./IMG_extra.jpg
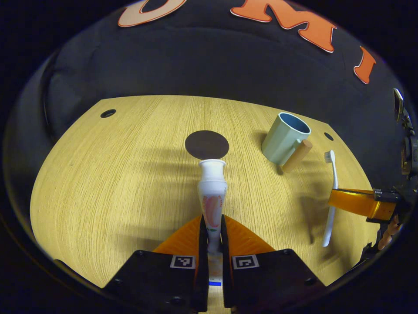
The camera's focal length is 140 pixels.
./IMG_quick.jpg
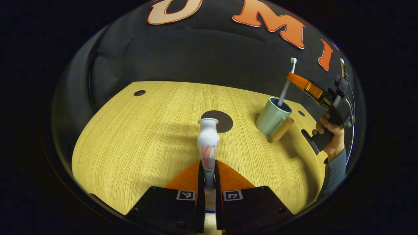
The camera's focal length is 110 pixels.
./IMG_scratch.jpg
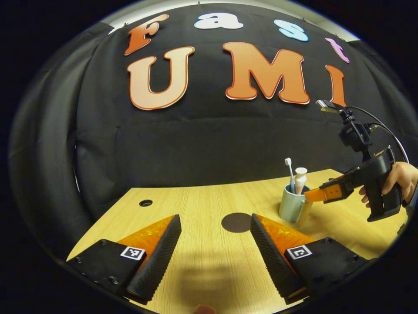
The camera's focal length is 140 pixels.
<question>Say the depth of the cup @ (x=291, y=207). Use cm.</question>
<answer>29.0 centimeters.</answer>
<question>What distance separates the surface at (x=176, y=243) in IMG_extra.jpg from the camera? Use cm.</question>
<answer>8.5 centimeters.</answer>
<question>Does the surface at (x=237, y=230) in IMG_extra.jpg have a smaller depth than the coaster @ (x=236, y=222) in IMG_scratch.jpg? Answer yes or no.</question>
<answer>Yes.</answer>
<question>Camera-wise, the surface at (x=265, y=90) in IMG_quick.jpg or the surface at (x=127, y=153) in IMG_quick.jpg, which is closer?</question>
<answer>The surface at (x=127, y=153) in IMG_quick.jpg.</answer>
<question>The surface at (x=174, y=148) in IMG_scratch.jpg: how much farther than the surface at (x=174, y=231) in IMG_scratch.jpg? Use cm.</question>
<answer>45.5 centimeters.</answer>
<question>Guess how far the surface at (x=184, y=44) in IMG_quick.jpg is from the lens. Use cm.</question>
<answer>36.1 centimeters.</answer>
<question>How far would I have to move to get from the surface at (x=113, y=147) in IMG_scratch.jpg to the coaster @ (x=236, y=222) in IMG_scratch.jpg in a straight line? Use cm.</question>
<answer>63.2 centimeters.</answer>
